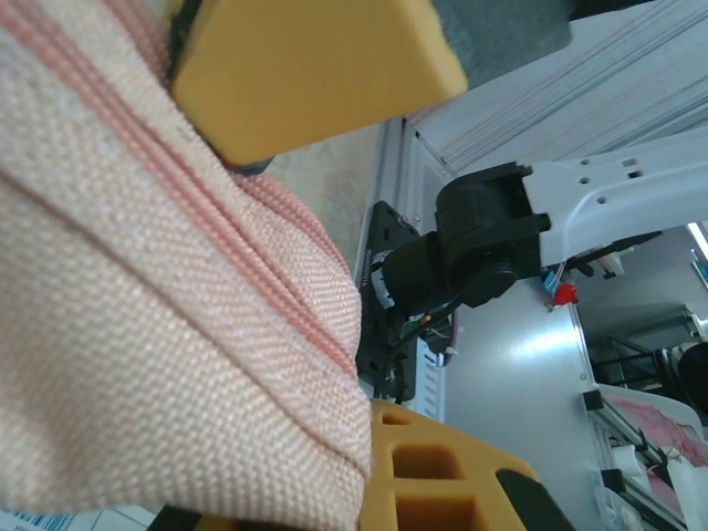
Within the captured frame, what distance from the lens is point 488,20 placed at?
0.067m

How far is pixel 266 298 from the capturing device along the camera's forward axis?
6.1 cm

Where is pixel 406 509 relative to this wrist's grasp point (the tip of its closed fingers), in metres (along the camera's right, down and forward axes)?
(0.007, -0.001, -0.035)

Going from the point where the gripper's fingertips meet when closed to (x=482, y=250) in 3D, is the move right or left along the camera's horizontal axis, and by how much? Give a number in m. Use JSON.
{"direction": "right", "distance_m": 0.092}

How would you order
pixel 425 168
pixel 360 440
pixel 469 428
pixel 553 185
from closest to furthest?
pixel 360 440 → pixel 553 185 → pixel 469 428 → pixel 425 168

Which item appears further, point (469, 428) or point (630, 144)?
point (630, 144)

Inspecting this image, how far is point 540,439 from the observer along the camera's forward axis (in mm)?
517

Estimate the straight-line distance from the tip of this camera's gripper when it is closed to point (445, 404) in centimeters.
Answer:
33.9

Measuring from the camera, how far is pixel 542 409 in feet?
1.826

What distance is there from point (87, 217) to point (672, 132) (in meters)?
0.724

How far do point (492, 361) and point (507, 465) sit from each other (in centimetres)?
47.9

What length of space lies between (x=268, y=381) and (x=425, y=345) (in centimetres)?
38.0

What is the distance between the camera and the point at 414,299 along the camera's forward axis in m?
0.365

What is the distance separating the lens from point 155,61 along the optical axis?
5.9cm

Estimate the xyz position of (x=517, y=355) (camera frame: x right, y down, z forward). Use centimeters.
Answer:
(22.2, 12.3, 56.7)

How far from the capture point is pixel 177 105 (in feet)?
0.205

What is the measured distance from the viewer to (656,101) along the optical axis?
552 millimetres

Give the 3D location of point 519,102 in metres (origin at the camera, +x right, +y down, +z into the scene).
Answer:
(0.230, -0.217, 0.579)

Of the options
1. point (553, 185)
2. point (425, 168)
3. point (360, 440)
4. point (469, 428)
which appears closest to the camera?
point (360, 440)

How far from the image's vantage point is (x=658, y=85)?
21.20 inches

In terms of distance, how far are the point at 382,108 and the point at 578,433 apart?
69.1cm

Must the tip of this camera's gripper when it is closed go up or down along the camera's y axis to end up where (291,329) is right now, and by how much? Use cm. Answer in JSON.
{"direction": "up", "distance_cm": 2.5}

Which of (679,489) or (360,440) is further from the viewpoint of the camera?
(679,489)

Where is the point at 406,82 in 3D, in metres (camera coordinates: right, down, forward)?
(0.008, -0.026, 0.061)

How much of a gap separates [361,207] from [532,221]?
189mm

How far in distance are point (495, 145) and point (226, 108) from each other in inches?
24.82
